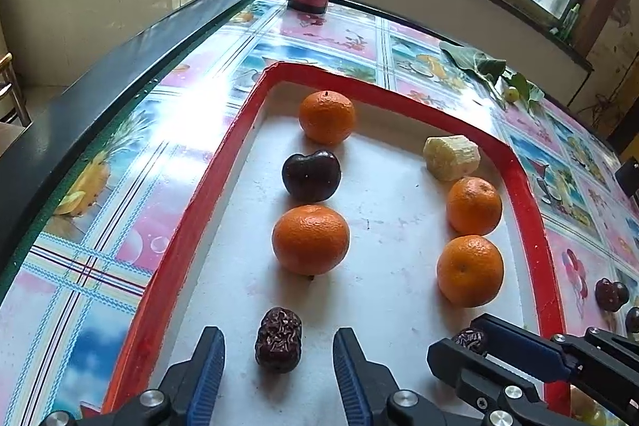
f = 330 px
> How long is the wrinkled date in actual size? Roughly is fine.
Approx. 1 in
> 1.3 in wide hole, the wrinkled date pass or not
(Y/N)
Y
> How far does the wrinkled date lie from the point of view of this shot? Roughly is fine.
Approx. 5 in
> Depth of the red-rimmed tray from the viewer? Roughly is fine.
Approx. 5 in
